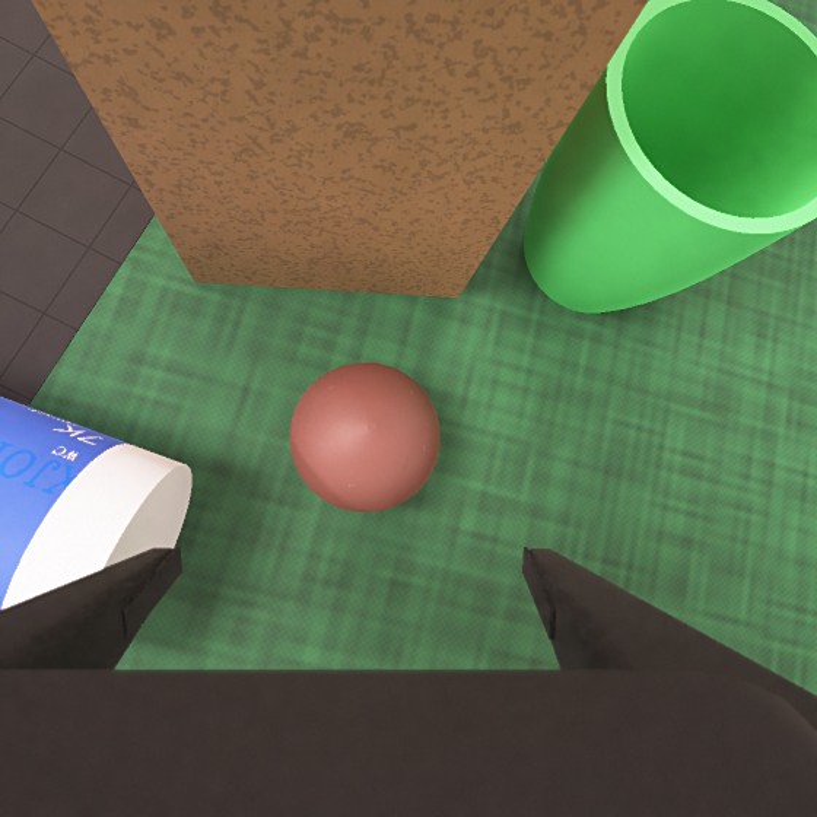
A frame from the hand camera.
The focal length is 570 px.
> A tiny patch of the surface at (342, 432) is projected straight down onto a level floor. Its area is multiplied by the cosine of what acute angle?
22°
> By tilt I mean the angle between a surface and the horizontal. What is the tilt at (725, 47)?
89°
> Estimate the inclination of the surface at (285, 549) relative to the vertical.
90°
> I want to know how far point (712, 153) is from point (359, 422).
0.14 m
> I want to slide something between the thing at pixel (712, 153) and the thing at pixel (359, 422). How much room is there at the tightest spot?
0.06 m
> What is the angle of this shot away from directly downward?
13°
